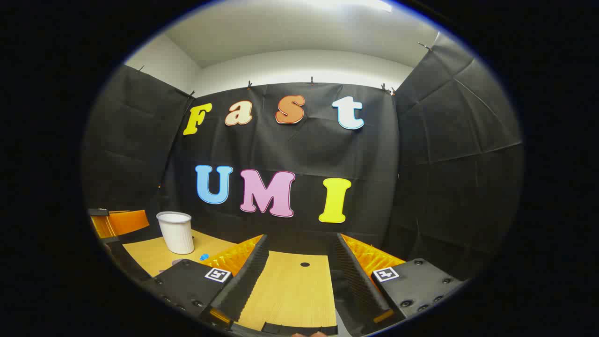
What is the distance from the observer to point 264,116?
1030 mm

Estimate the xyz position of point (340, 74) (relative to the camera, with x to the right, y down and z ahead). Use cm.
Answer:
(36.6, -100.3, 105.1)

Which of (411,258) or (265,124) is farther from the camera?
(265,124)

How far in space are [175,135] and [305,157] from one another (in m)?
1.417

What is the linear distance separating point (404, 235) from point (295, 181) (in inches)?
30.28

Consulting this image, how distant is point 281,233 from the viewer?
0.937m

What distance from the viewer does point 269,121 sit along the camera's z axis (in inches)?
40.16

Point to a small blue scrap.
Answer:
(204, 257)

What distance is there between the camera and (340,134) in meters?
0.932

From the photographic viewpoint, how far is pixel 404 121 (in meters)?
0.780

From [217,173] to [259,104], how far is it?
693 millimetres

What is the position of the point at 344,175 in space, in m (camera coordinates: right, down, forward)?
(0.273, 0.026, 0.910)

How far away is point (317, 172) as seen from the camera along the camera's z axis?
0.938 meters

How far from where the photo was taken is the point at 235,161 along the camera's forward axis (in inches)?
39.71

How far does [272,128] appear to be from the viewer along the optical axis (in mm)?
1011

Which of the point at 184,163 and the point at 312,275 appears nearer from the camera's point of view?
the point at 312,275

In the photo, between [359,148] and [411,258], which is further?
[359,148]

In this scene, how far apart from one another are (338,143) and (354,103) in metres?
0.388
